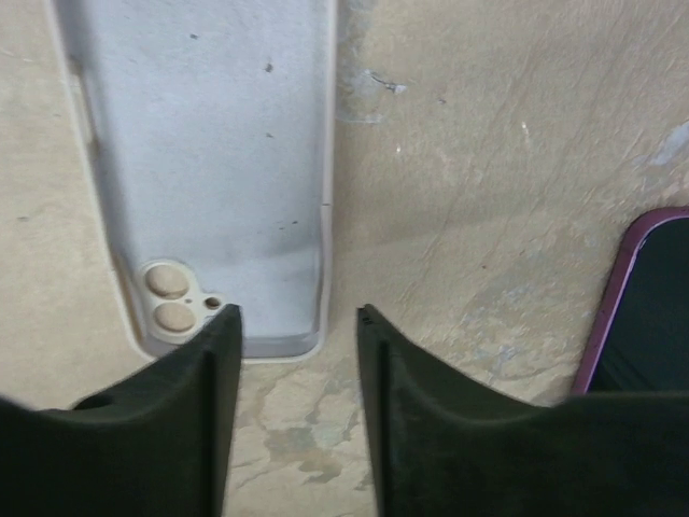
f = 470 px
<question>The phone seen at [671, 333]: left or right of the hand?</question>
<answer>Right.</answer>
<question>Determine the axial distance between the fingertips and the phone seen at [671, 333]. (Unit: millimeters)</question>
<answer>13 mm.</answer>
